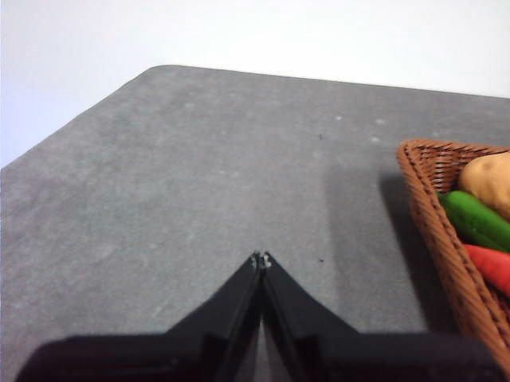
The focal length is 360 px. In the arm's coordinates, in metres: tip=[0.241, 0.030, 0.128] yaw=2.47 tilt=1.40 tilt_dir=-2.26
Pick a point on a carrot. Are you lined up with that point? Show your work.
Carrot: at (489, 267)
Going straight down, the gripper lands: below the picture
Error right in the picture ≈ 0.179 m
Error up in the picture ≈ 0.115 m
Picture right, in the arm's axes = (cos(yaw), sin(yaw)) = (cos(2.47), sin(2.47)) = (-0.783, 0.622)
Picture up, in the arm's axes = (-sin(yaw), cos(yaw)) = (-0.622, -0.783)
Move = error right * picture right + error up * picture up = 0.179 * (-0.783, 0.622) + 0.115 * (-0.622, -0.783) = (-0.212, 0.021) m
New position = tip + move = (0.241, 0.030) + (-0.212, 0.021) = (0.029, 0.051) m
Length of the move = sqrt((-0.212)^2 + 0.021^2) = 0.213 m
Lined up (within 0.02 m)? 0.213 >= 0.02, so no
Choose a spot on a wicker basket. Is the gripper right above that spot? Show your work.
Wicker basket: at (435, 211)
Going straight down, the gripper lands: below the picture
Error right in the picture ≈ 0.131 m
Error up in the picture ≈ 0.131 m
Picture right, in the arm's axes = (cos(yaw), sin(yaw)) = (cos(2.47), sin(2.47)) = (-0.783, 0.622)
Picture up, in the arm's axes = (-sin(yaw), cos(yaw)) = (-0.622, -0.783)
Move = error right * picture right + error up * picture up = 0.131 * (-0.783, 0.622) + 0.131 * (-0.622, -0.783) = (-0.184, -0.021) m
New position = tip + move = (0.241, 0.030) + (-0.184, -0.021) = (0.057, 0.009) m
Length of the move = sqrt((-0.184)^2 + (-0.021)^2) = 0.185 m
Lined up (within 0.02 m)? 0.185 >= 0.02, so no
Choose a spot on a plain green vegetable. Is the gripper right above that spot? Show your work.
Plain green vegetable: at (478, 219)
Going straight down, the gripper lands: below the picture
Error right in the picture ≈ 0.191 m
Error up in the picture ≈ 0.163 m
Picture right, in the arm's axes = (cos(yaw), sin(yaw)) = (cos(2.47), sin(2.47)) = (-0.783, 0.622)
Picture up, in the arm's axes = (-sin(yaw), cos(yaw)) = (-0.622, -0.783)
Move = error right * picture right + error up * picture up = 0.191 * (-0.783, 0.622) + 0.163 * (-0.622, -0.783) = (-0.251, -0.009) m
New position = tip + move = (0.241, 0.030) + (-0.251, -0.009) = (-0.010, 0.021) m
Length of the move = sqrt((-0.251)^2 + (-0.009)^2) = 0.251 m
Lined up (within 0.02 m)? 0.251 >= 0.02, so no
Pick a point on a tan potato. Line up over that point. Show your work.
Tan potato: at (492, 177)
Going straight down, the gripper lands: below the picture
Error right in the picture ≈ 0.212 m
Error up in the picture ≈ 0.196 m
Picture right, in the arm's axes = (cos(yaw), sin(yaw)) = (cos(2.47), sin(2.47)) = (-0.783, 0.622)
Picture up, in the arm's axes = (-sin(yaw), cos(yaw)) = (-0.622, -0.783)
Move = error right * picture right + error up * picture up = 0.212 * (-0.783, 0.622) + 0.196 * (-0.622, -0.783) = (-0.288, -0.022) m
New position = tip + move = (0.241, 0.030) + (-0.288, -0.022) = (-0.047, 0.008) m
Length of the move = sqrt((-0.288)^2 + (-0.022)^2) = 0.289 m
Lined up before the move (within 0.02 m)? 0.289 >= 0.02, so no
